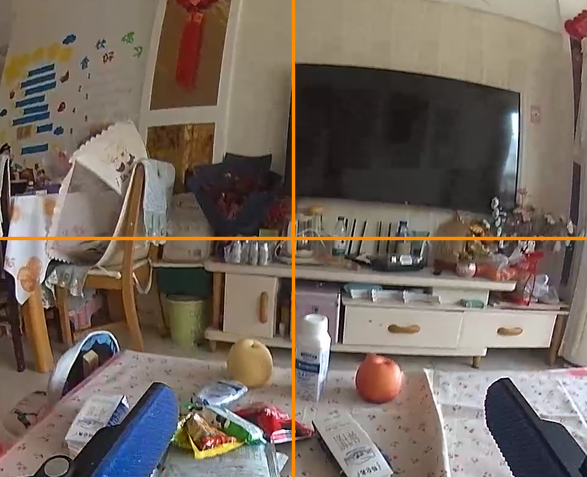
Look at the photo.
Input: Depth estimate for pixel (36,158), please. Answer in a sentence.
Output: As far as I can tell, pixel (36,158) is 2.13 metres from the camera.
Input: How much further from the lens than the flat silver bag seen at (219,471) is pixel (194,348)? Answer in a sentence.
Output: Relative to the flat silver bag seen at (219,471), pixel (194,348) is further back by 1.44 metres.
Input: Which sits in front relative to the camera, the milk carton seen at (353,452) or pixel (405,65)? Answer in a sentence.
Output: Of the milk carton seen at (353,452) and pixel (405,65), the camera is closer to the milk carton seen at (353,452).
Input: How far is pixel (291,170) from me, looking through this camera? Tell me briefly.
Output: The image puts pixel (291,170) at a depth of 1.87 metres.
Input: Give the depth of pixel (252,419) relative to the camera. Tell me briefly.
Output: Along the camera's viewing axis, pixel (252,419) is 0.47 metres out.
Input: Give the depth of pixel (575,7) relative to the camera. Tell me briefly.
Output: The camera is separated from pixel (575,7) by 1.57 metres.
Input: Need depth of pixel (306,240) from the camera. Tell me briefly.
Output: Pixel (306,240) sits 1.74 metres from the camera.
